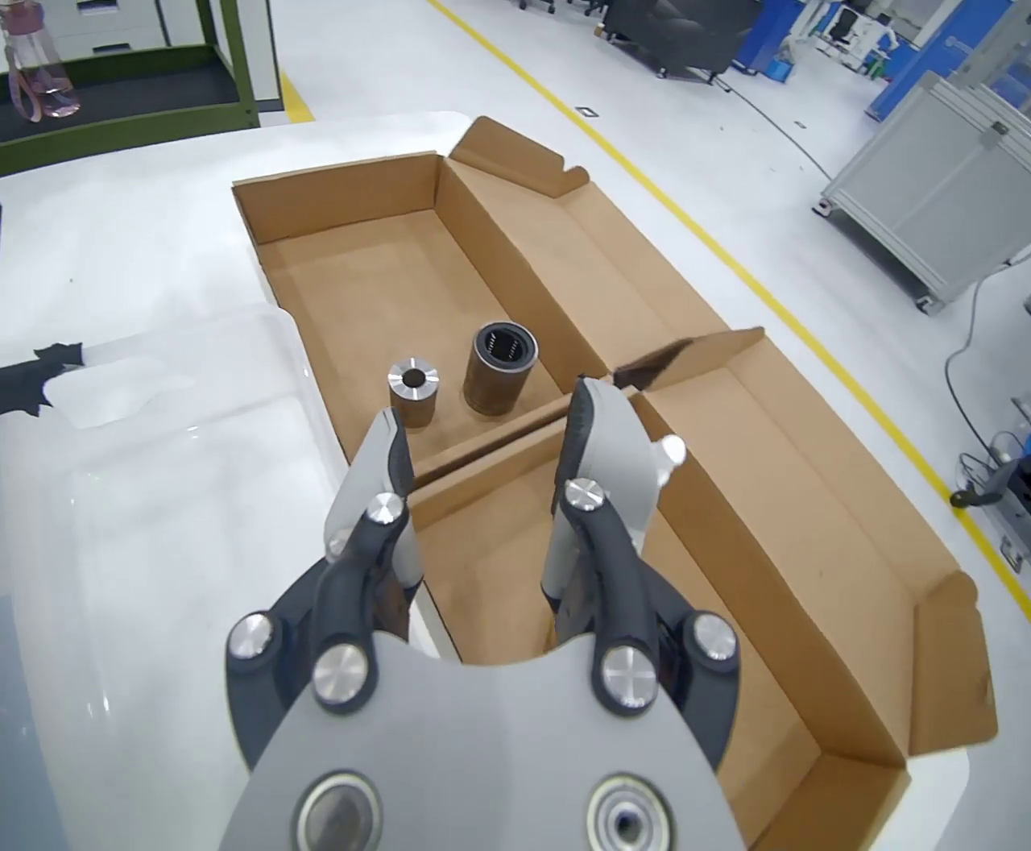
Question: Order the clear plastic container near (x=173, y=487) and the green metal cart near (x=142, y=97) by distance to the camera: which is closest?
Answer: The clear plastic container

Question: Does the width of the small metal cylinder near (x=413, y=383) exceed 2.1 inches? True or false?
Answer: False

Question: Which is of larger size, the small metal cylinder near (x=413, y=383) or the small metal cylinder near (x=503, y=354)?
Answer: The small metal cylinder near (x=503, y=354)

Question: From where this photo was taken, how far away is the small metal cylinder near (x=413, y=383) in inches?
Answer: ~12.2 inches

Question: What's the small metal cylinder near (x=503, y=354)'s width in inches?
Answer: ~1.9 inches

